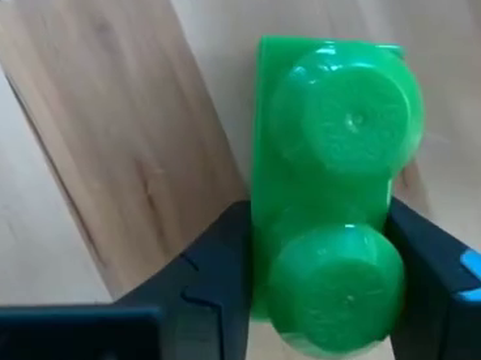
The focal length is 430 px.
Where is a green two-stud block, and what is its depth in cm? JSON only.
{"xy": [333, 171], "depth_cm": 8.1}
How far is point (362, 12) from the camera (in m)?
0.10
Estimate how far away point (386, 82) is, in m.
0.08
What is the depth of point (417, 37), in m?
0.10
